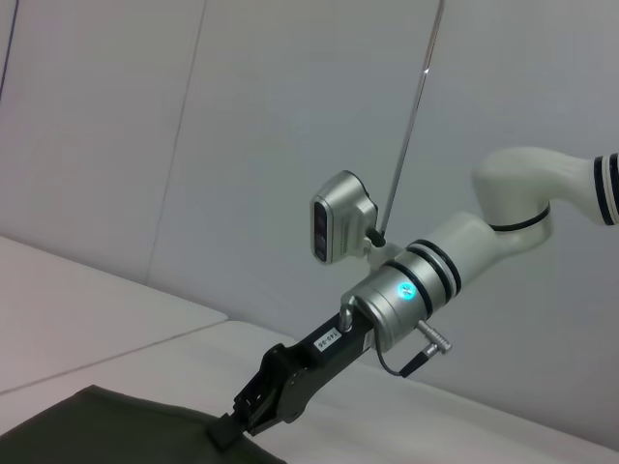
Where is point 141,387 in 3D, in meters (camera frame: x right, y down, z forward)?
(-0.162, 0.153, 0.597)

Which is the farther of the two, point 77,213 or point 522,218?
point 77,213

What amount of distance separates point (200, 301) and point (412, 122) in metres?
0.441

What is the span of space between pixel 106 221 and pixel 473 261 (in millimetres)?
706

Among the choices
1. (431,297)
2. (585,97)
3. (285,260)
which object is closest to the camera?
(431,297)

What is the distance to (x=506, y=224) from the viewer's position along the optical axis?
20.99 inches

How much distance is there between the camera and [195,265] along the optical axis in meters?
0.975

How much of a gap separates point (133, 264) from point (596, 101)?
74.3 centimetres

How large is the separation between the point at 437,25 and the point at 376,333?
0.517m

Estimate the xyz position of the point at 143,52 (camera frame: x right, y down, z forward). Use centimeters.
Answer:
(-26.6, -30.8, 99.5)

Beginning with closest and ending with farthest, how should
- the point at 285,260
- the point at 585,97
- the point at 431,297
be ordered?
the point at 431,297, the point at 585,97, the point at 285,260

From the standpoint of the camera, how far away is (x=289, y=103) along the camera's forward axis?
35.91 inches

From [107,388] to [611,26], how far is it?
2.414 ft

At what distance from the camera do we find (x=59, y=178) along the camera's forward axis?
105.6cm

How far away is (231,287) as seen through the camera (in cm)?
95.5

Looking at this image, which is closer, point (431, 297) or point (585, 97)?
point (431, 297)

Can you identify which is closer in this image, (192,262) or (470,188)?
(470,188)

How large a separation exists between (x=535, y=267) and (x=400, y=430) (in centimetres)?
30.6

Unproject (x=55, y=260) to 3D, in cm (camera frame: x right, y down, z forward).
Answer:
(-42.2, 4.2, 101.5)

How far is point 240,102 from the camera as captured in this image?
0.940 m

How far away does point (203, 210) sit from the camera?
96.8 cm

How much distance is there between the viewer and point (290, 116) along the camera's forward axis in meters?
0.913

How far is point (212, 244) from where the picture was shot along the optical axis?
0.965 m
